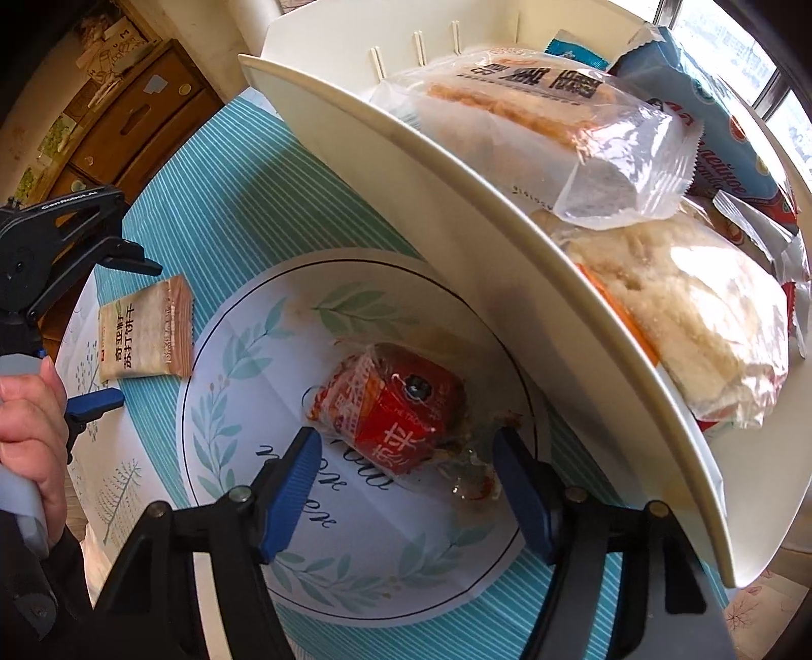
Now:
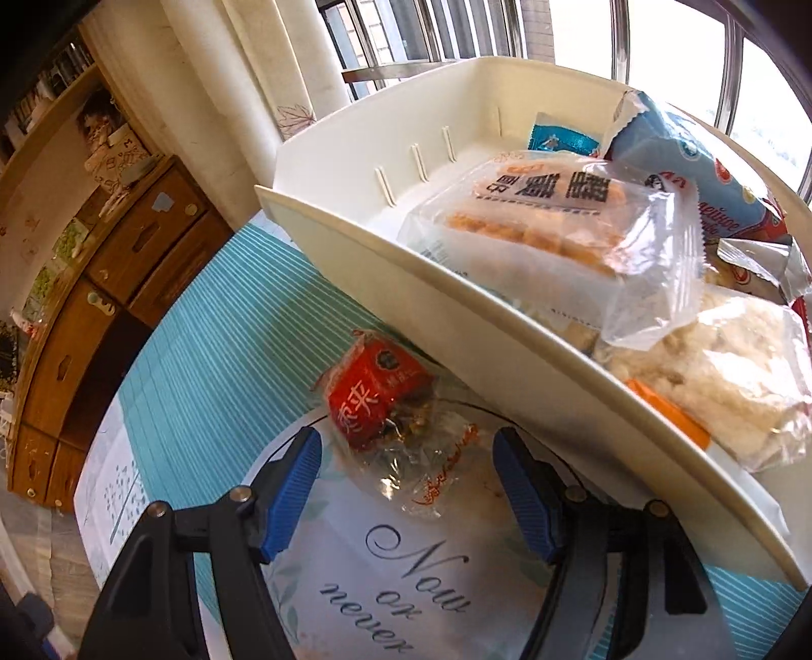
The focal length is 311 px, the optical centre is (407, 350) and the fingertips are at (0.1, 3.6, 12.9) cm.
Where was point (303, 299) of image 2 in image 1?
[280, 165]
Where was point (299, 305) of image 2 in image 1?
[275, 172]
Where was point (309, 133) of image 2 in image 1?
[307, 9]
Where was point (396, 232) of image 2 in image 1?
[370, 95]
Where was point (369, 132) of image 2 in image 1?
[371, 14]
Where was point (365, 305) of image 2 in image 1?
[337, 171]
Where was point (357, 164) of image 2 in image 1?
[352, 41]
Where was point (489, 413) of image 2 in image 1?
[443, 288]
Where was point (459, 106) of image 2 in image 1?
[474, 4]
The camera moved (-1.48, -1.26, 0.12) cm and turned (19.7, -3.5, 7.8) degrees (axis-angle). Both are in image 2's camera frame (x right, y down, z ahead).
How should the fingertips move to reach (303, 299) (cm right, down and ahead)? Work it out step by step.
Same point in image 1: (280, 165)
Lens distortion: too large to triangulate
Depth by eye: about 20.1 cm
Right of the camera: about -7.1 cm
Down from the camera: about -3.5 cm
From the fingertips = (right, down, depth) - fingertips = (-7.1, -3.5, 20.1) - (0.1, 3.6, 12.9) = (-7.2, -7.1, 7.2) cm
Would closing now pinch that exact spot? no
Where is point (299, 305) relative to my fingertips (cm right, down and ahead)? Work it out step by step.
Same point in image 1: (275, 172)
Lens distortion: too large to triangulate
Depth by eye: about 19.9 cm
Right of the camera: about -7.3 cm
Down from the camera: about -3.0 cm
From the fingertips = (right, down, depth) - fingertips = (-7.3, -3.0, 19.9) - (0.1, 3.6, 12.9) = (-7.4, -6.6, 7.0) cm
Would closing now pinch that exact spot? no
